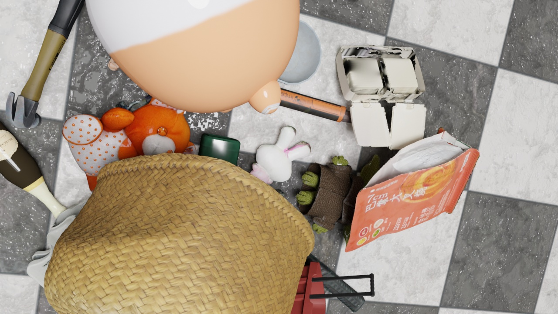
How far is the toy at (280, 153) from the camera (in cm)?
68.5
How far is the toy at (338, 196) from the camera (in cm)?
69.9
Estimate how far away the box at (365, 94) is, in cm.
68.2
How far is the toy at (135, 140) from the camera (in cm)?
59.8
